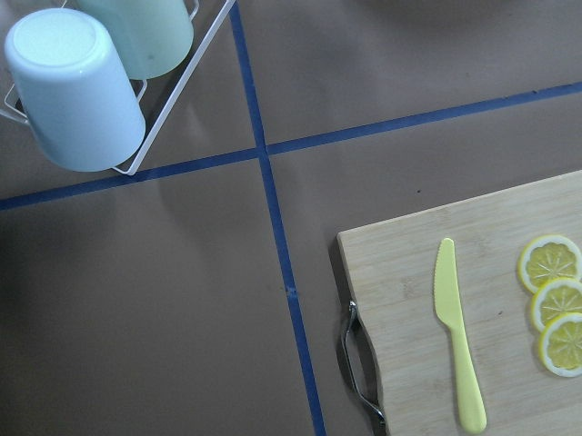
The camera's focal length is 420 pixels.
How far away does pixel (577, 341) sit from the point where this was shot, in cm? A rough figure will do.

Approximately 38 centimetres

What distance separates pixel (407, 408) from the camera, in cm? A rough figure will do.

Approximately 38 centimetres

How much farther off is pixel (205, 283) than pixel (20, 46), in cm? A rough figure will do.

Approximately 16 centimetres

